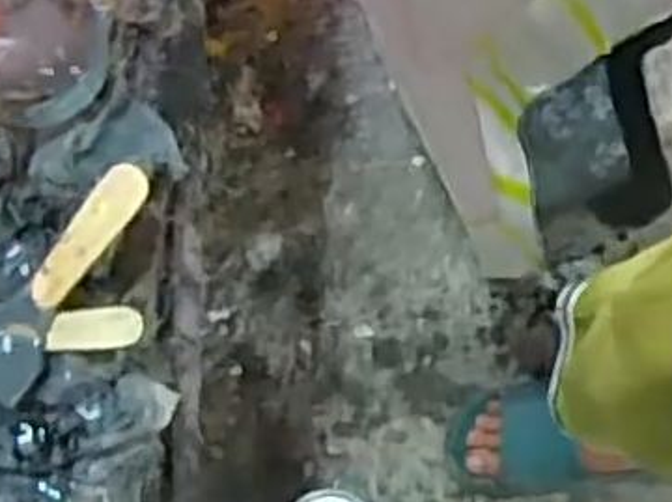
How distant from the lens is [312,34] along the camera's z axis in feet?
4.448

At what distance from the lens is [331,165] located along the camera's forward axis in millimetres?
1333

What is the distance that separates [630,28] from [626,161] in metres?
0.359

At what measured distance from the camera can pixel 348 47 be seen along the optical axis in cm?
135.3

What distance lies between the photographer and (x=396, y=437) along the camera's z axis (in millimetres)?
1282

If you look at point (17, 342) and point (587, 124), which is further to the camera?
point (587, 124)

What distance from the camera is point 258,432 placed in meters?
1.280

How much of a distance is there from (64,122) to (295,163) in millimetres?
756

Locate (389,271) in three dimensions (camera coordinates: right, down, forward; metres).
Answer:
(0.059, 0.023, 1.316)

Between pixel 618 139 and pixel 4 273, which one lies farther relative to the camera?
pixel 618 139

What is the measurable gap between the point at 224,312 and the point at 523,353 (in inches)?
12.90

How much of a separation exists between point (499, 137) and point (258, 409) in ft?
1.348

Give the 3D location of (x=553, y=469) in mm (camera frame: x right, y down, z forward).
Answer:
(226, 227, 1239)

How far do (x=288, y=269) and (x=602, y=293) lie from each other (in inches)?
23.14

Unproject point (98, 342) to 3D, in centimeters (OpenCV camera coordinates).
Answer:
(-11.0, 4.2, 54.9)

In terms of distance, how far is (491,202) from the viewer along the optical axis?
114.2 centimetres

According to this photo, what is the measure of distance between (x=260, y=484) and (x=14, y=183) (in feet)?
2.498

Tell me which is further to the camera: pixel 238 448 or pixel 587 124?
pixel 238 448

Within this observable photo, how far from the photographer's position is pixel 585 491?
1.276m

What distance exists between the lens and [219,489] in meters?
1.277

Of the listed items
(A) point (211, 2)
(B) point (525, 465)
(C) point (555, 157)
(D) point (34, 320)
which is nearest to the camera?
(D) point (34, 320)

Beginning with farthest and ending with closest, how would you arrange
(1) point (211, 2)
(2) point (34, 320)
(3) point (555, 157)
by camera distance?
(1) point (211, 2) > (3) point (555, 157) > (2) point (34, 320)

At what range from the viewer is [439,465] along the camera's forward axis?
1273 millimetres
